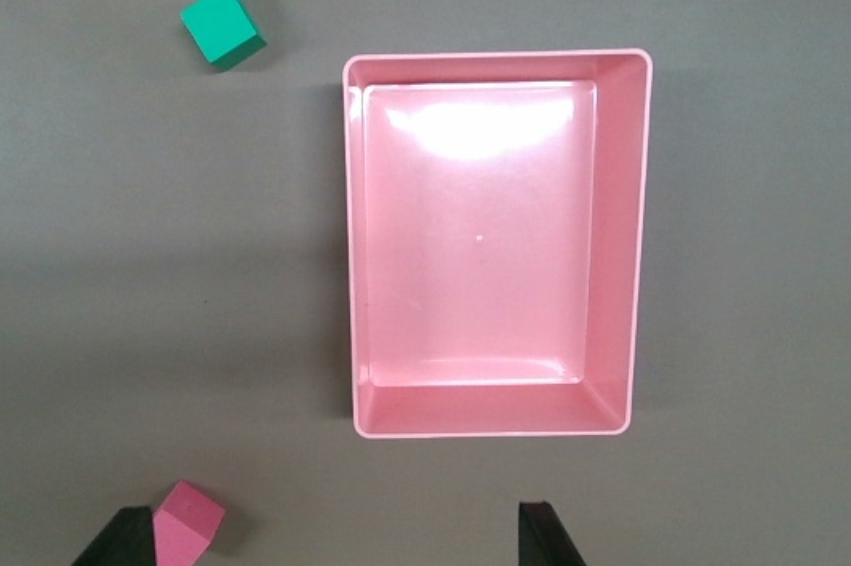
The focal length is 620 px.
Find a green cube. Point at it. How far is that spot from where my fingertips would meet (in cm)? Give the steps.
Where the fingertips would meet: pixel (337, 512), depth ≈ 16.4 cm
Green cube: pixel (226, 35), depth ≈ 52.4 cm
Forward = object depth − fingertip depth = 52.4 − 16.4 = 36.0 cm
Right of the fingertips ≈ -11.8 cm
Down from the fingertips ≈ -27.4 cm
Straight-line distance = √(forward² + right² + down²) = √(36.0² + (-11.8)² + (-27.4)²) = 46.8 cm
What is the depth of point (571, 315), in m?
0.619
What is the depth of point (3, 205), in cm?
60.9
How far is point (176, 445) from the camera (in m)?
0.661
